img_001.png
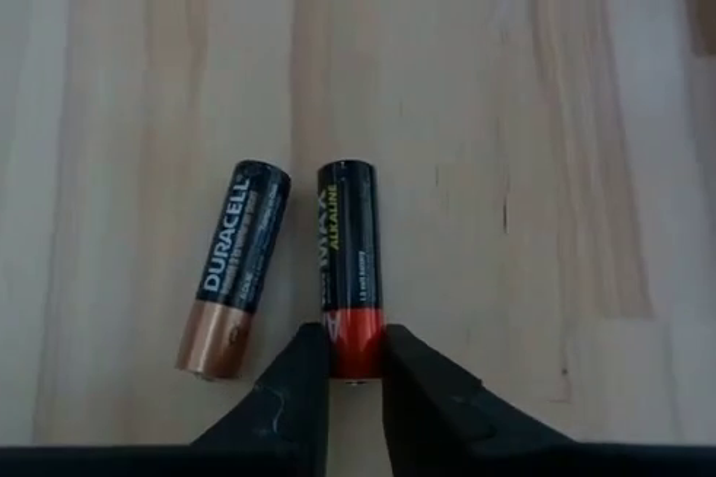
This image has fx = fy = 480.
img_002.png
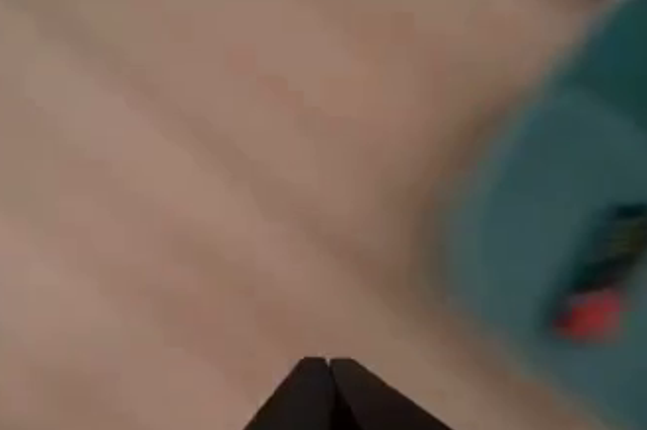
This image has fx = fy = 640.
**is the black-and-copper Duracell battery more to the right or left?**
right

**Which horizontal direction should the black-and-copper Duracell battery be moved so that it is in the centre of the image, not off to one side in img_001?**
right

